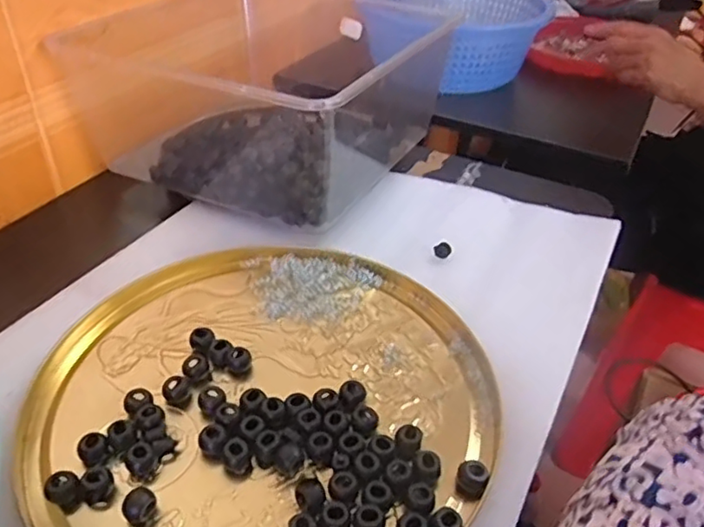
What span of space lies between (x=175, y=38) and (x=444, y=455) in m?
0.655

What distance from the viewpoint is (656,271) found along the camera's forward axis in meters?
0.957

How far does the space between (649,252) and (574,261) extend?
1.613 feet

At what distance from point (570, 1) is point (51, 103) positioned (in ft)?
3.583

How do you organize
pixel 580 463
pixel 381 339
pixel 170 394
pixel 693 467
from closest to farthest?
pixel 693 467
pixel 170 394
pixel 381 339
pixel 580 463

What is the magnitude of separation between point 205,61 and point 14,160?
0.338 meters

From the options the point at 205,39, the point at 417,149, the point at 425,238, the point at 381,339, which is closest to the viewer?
the point at 381,339

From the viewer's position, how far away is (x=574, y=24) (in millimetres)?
1060

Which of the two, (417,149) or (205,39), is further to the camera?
(205,39)

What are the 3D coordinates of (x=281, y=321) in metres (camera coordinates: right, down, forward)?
(-0.053, 0.043, 0.453)

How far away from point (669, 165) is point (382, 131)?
0.461m

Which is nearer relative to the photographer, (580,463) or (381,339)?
(381,339)

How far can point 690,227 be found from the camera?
87.1cm

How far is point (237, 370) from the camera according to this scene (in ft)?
1.349

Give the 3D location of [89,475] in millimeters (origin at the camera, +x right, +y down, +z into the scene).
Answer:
(-146, 118, 336)

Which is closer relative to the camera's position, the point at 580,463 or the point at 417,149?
the point at 417,149

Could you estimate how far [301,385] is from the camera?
0.407m

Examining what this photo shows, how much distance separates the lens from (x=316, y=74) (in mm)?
885

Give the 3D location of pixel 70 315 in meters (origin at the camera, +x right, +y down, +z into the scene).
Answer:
(-0.218, 0.040, 0.467)

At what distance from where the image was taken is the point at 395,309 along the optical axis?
471 mm

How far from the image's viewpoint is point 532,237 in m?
0.552

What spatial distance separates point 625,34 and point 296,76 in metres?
0.442

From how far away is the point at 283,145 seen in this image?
506 mm
